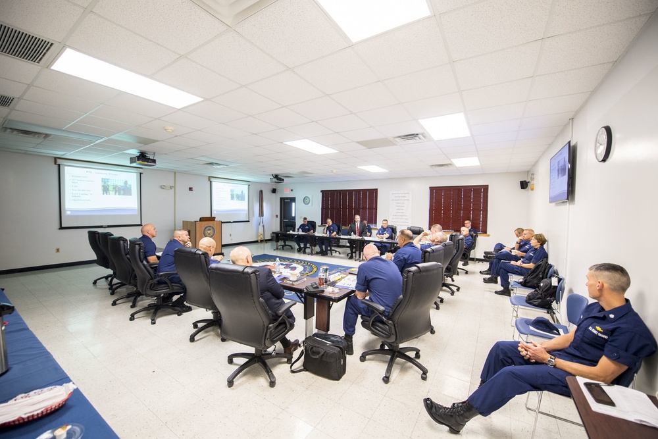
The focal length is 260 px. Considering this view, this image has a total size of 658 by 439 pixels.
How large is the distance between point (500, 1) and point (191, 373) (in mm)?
3712

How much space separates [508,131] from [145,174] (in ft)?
30.7

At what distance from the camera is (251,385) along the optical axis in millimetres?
2338

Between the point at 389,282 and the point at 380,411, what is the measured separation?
41.7 inches

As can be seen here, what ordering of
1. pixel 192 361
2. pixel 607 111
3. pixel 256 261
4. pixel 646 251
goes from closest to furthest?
pixel 646 251 < pixel 607 111 < pixel 192 361 < pixel 256 261

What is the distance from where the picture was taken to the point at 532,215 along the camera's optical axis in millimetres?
6461

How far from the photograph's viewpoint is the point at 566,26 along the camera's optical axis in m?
1.63

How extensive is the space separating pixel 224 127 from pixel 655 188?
14.4 ft

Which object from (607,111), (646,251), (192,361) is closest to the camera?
(646,251)

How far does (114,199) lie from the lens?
7293mm

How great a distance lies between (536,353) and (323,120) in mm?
3232

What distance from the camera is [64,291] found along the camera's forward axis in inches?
183

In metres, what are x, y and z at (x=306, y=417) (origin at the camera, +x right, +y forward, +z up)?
(-0.17, 1.96, -1.52)

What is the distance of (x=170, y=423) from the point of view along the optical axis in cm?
190

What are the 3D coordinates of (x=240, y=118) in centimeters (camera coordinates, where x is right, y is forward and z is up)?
(-121, 348, 137)

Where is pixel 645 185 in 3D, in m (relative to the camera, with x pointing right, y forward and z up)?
(1.98, 1.60, 0.21)

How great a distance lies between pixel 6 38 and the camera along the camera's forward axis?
6.15 feet

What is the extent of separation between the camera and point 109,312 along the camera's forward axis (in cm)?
382

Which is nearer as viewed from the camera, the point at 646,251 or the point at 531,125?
the point at 646,251

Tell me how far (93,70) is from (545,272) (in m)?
5.91

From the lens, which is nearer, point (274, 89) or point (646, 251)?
point (646, 251)

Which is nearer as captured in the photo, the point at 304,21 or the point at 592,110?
the point at 304,21

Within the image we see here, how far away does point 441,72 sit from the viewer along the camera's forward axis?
7.25 ft
